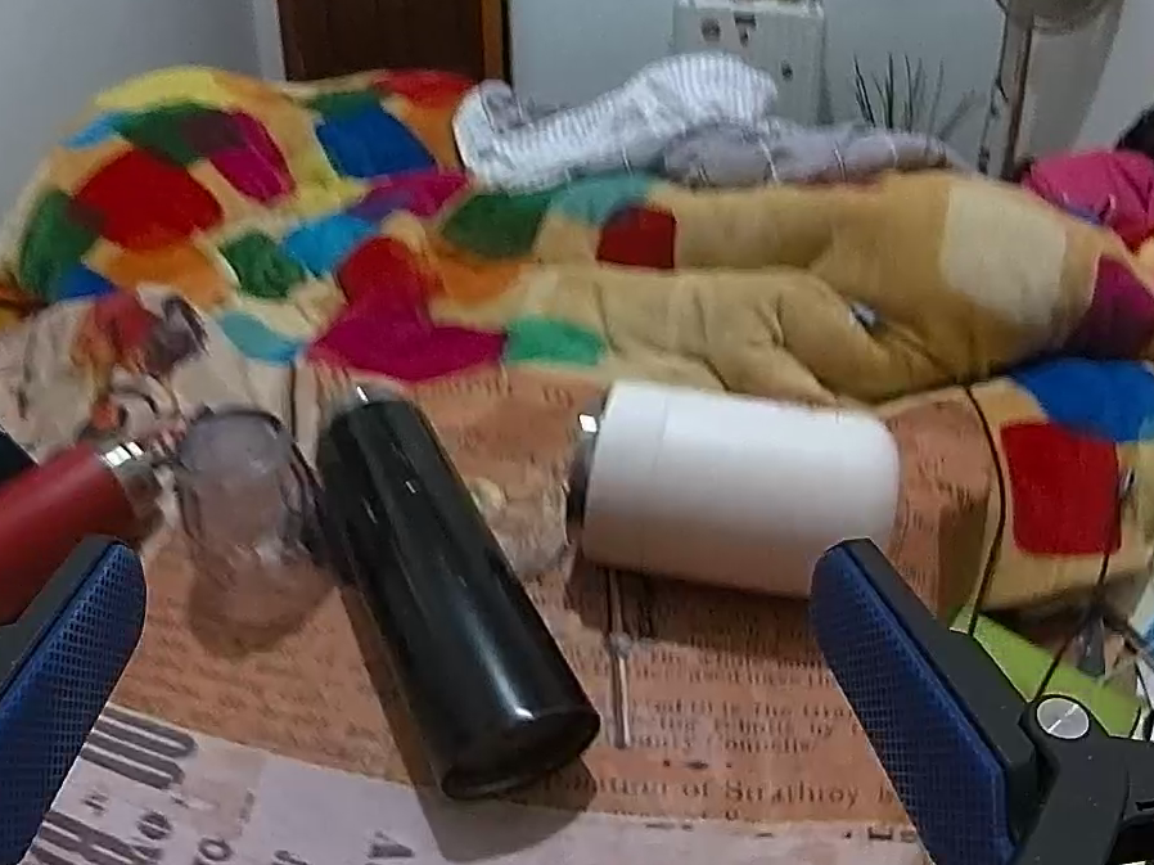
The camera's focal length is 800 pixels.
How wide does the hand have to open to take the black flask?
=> 5.7 cm.
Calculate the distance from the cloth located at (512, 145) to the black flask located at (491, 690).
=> 87.0 cm.
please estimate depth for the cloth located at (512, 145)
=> 103.8 cm.
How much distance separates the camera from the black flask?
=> 24.9 cm.
